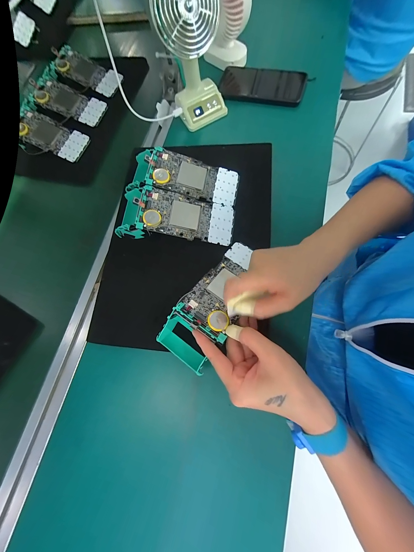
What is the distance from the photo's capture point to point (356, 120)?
3.567 ft

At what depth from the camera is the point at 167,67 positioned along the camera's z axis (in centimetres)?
41.4

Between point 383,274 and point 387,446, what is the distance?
156 millimetres

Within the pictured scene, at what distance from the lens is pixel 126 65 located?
1.722 ft

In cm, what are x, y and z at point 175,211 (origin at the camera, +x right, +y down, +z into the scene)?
(-4.5, -9.3, 30.4)

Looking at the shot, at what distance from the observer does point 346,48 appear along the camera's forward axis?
654 mm

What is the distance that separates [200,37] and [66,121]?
308 mm

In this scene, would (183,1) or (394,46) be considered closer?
(183,1)

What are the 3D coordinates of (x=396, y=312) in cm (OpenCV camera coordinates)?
(16.3, 3.2, 18.2)

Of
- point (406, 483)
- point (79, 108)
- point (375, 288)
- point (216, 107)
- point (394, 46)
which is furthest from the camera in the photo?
point (394, 46)

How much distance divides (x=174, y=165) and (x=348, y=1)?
0.706m

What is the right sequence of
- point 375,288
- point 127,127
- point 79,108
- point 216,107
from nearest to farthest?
point 375,288, point 216,107, point 79,108, point 127,127

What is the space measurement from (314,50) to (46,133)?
0.798m

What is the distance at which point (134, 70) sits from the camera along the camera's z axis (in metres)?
0.521

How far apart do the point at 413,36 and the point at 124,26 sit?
81.4 centimetres

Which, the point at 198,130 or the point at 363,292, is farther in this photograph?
the point at 198,130

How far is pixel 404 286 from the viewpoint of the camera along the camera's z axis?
0.203 metres

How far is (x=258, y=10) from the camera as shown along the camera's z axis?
577 mm

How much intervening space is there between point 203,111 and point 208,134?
37mm

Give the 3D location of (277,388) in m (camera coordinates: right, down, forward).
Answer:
(0.063, 0.100, 0.189)

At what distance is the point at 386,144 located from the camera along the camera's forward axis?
137.5cm

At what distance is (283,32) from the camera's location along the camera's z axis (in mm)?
603
